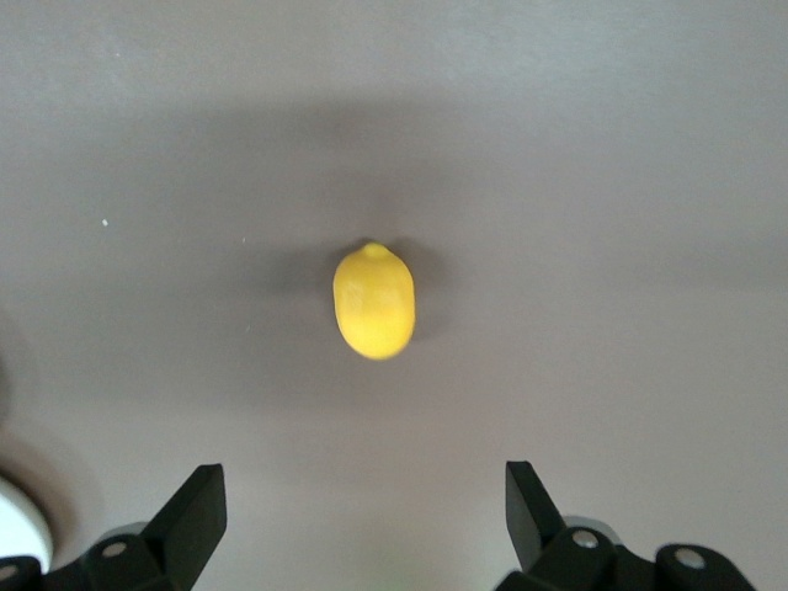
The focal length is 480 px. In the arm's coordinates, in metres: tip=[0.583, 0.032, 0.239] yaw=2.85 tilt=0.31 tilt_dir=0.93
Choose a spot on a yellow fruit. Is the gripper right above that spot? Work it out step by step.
Yellow fruit: at (373, 282)
Where the gripper would land: (409, 266)
Offset right in the picture ≈ -0.024 m
Offset up in the picture ≈ -0.005 m
Picture right, in the arm's axes = (cos(yaw), sin(yaw)) = (cos(2.85), sin(2.85)) = (-0.958, 0.287)
Picture up, in the arm's axes = (-sin(yaw), cos(yaw)) = (-0.287, -0.958)
Move = offset right × picture right + offset up × picture up = -0.024 × (-0.958, 0.287) + (-0.005) × (-0.287, -0.958) = (0.024, -0.002) m
Goal = tip + move = (0.583, 0.032) + (0.024, -0.002) = (0.607, 0.030) m
Length of the move = √(0.024² + (-0.002)²) = 0.024 m
Lined up (within 0.02 m)? 0.024 ≥ 0.02, so no
